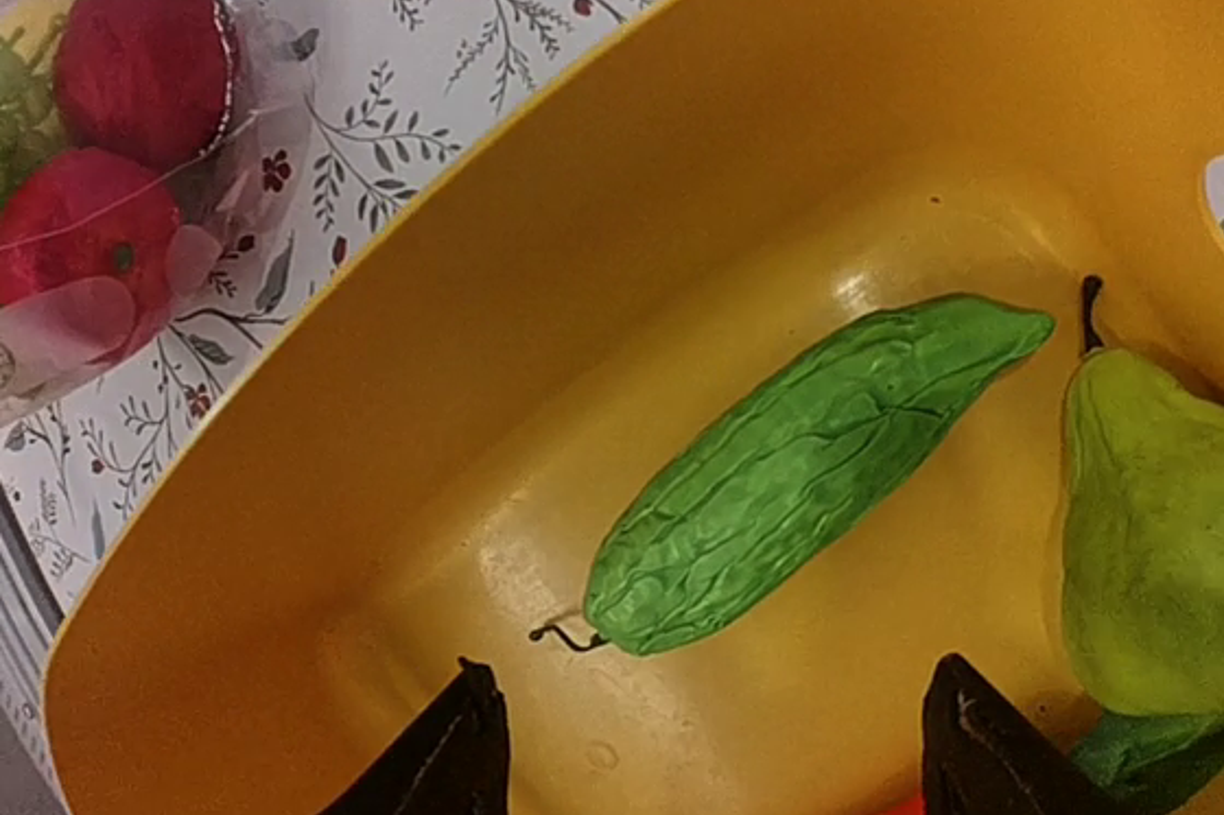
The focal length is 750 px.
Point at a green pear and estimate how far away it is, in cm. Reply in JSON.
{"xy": [1192, 542], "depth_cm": 11.9}
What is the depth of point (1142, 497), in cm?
13.2
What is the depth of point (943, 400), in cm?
15.9
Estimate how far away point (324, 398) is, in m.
0.116
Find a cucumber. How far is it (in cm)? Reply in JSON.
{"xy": [798, 464], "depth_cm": 15.6}
